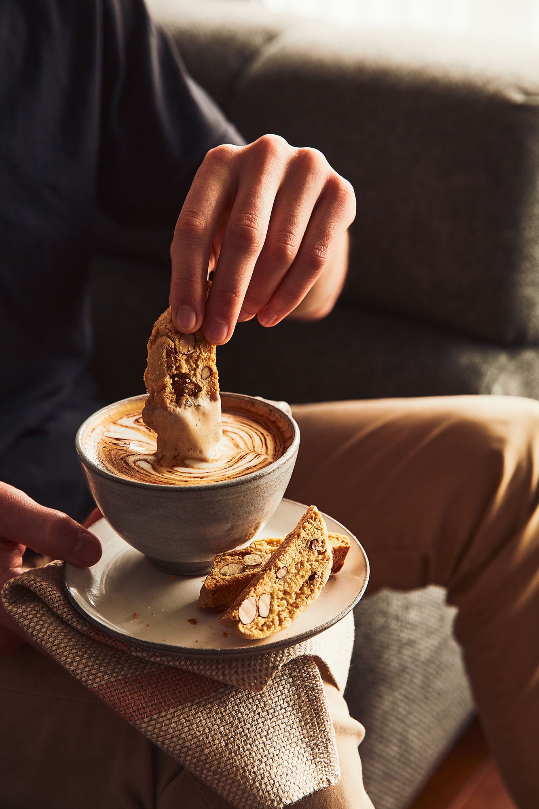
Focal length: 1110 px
What's the minimum gripper opening that fits around the ceramic cup at <194, 506>?
A. 13.9 centimetres B. 9.5 centimetres
Answer:
B
How broad is the almond biscotti slice at <181, 394>?
A. 3.9 centimetres B. 2.3 centimetres
Answer:
A
Compute the real length of the white ceramic saucer at <176, 596>.
A. 4.3 centimetres B. 8.0 centimetres C. 14.9 centimetres
Answer:
C
Work out how far the white ceramic saucer at <176, 596> is from the camera's viewpoint.
A. 14.6 centimetres B. 57.7 centimetres C. 36.5 centimetres D. 23.1 centimetres
Answer:
B
